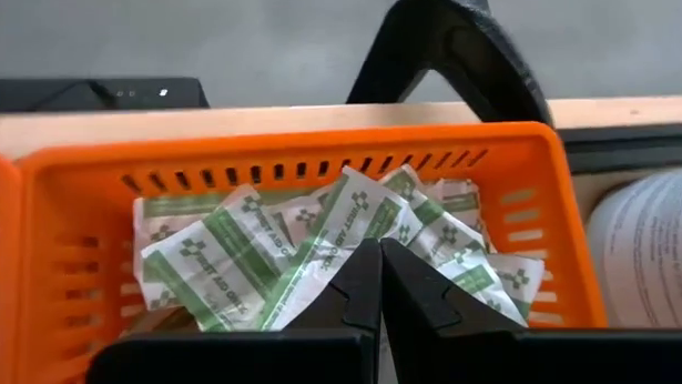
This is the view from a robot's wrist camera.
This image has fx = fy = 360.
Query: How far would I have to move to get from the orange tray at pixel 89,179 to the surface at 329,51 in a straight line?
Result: 110.0 cm
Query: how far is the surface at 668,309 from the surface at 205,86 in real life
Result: 106.0 cm
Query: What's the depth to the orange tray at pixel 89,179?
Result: 9.1 cm
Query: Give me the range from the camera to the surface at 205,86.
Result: 100.4 cm
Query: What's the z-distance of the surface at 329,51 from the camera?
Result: 110.4 cm
